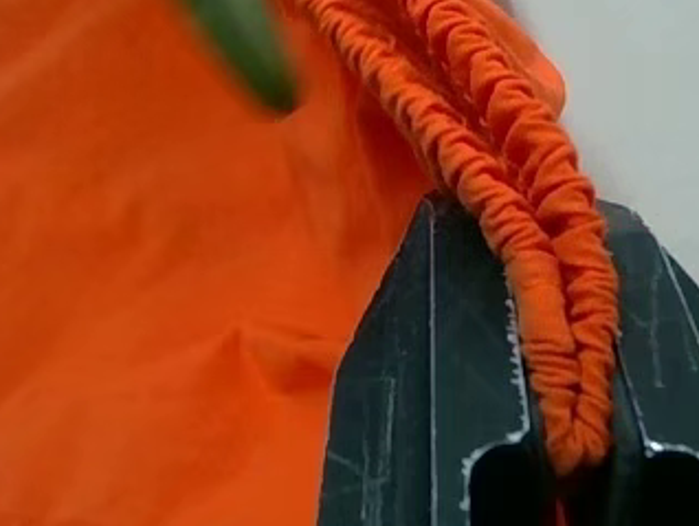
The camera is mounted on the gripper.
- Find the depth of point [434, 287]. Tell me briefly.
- About 68mm.
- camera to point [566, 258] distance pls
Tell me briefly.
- Roughly 68mm.
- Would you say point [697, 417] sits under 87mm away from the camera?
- Yes
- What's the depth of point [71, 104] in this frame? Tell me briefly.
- About 204mm.
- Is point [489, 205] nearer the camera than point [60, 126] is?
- Yes
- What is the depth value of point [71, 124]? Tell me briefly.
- It's 203mm away.
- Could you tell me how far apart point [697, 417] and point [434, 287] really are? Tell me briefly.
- I get 22mm.
